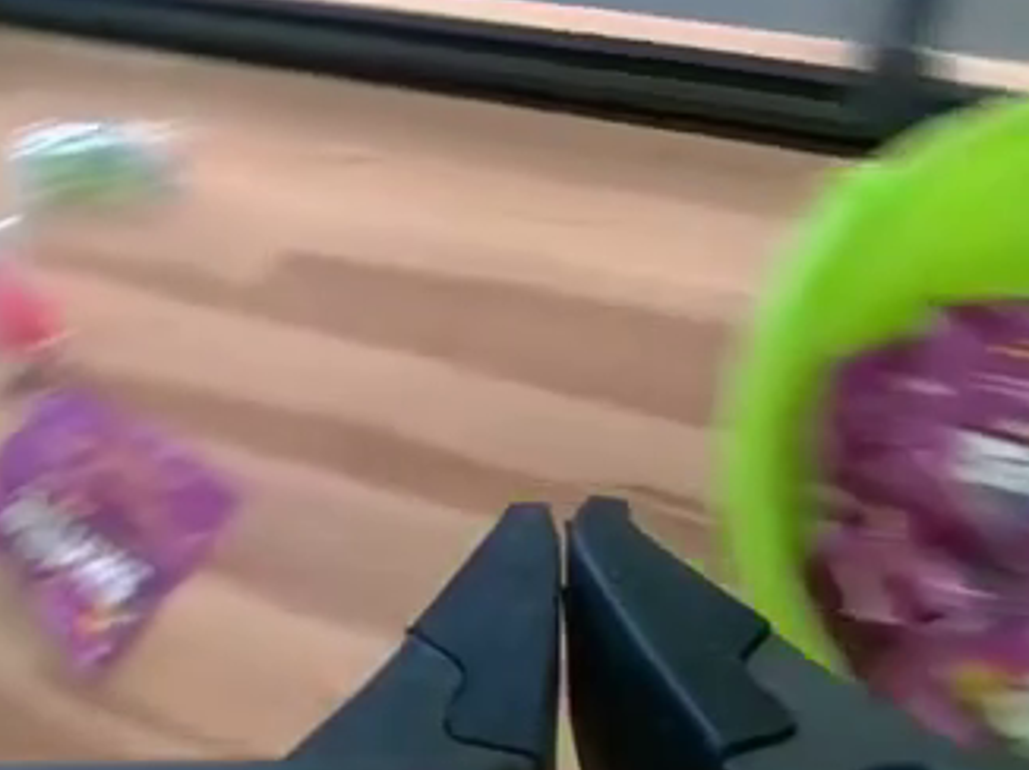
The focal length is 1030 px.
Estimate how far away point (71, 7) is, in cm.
40.8
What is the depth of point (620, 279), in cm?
32.7
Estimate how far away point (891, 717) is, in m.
0.06
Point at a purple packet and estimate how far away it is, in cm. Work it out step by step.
Position in the image: (96, 509)
Edge pixels: (29, 586), (158, 434)
Size in the image = √((158 - 29)² + (586 - 434)²) = 199 px
True size ≈ 6.4 cm
Depth = focal length × true size / size in the image = 1030 × 6.4 / 199 = 33.1 cm
